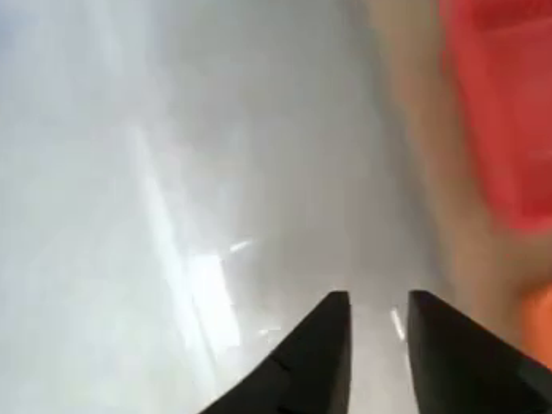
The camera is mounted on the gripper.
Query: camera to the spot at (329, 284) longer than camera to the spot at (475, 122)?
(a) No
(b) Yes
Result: b
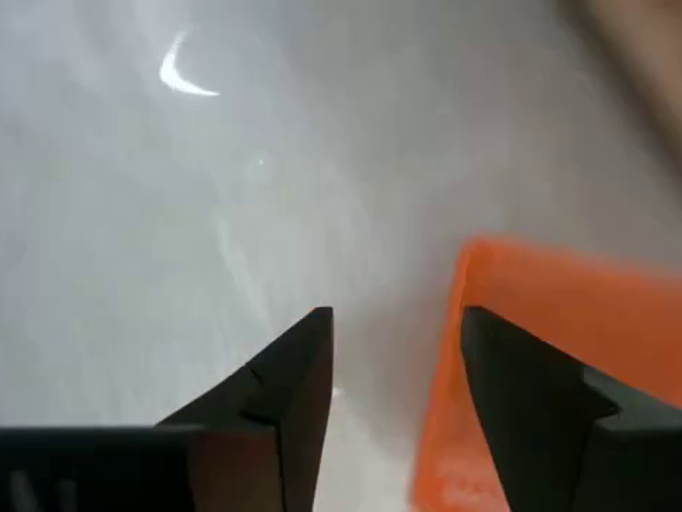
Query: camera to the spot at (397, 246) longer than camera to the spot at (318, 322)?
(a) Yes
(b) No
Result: a
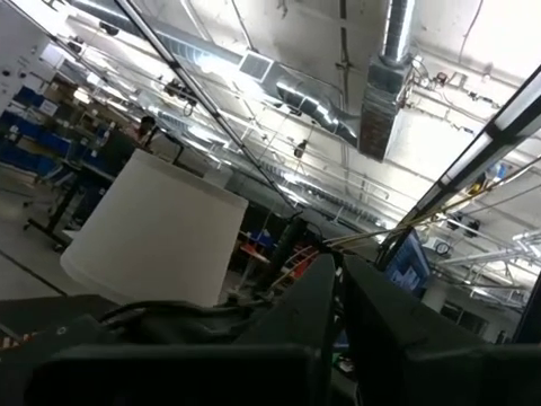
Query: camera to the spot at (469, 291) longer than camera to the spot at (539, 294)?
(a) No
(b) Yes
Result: b
